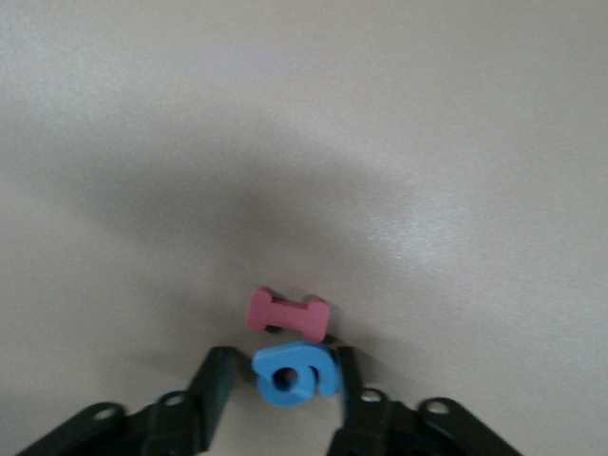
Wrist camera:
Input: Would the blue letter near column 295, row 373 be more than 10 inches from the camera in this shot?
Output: No
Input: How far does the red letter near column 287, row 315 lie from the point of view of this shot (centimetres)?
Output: Approx. 14.1 centimetres
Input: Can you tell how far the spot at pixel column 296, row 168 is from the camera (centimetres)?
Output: Approx. 14.6 centimetres
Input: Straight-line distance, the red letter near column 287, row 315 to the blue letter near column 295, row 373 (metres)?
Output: Approx. 0.025 metres
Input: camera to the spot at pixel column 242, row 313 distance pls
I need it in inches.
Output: Approx. 5.9 inches
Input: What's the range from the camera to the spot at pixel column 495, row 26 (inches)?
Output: Approx. 5.6 inches
